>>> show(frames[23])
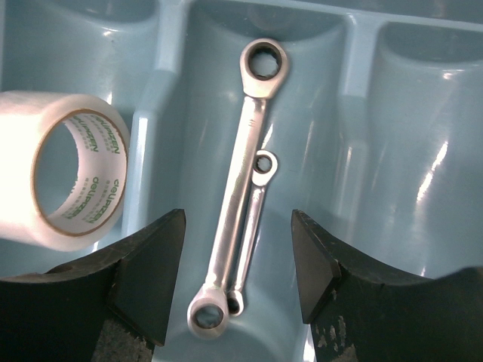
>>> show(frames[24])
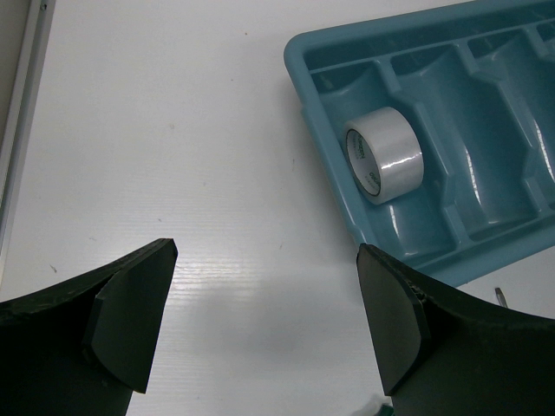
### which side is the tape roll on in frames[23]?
left

